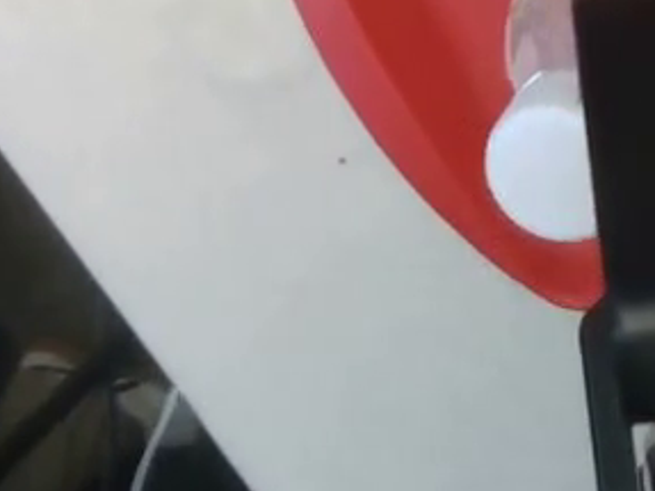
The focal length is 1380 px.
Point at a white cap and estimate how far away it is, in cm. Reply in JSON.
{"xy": [537, 154], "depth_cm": 28.0}
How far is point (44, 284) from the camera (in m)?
1.796
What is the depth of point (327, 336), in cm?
64.3
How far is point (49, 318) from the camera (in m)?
1.830
